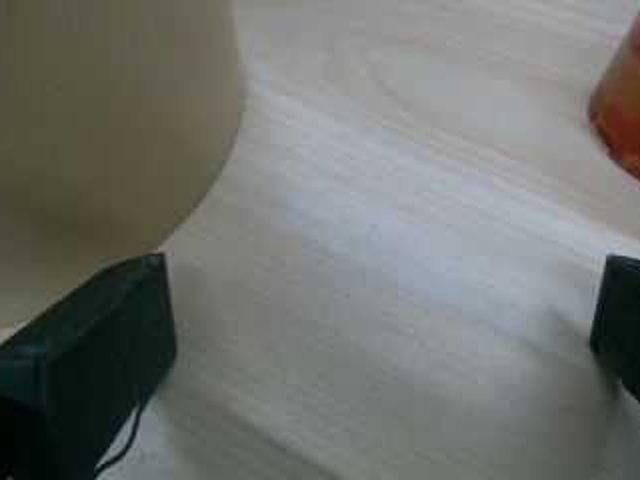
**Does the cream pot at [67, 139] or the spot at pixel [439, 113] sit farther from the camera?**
The spot at pixel [439, 113]

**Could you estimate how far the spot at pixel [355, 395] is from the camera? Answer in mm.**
Approx. 91 millimeters

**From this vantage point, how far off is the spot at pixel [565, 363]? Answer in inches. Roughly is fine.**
Approx. 4 inches

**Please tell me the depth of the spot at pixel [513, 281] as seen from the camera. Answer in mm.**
Approx. 101 millimeters

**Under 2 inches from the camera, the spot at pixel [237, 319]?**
No

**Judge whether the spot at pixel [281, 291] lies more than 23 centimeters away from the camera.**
No

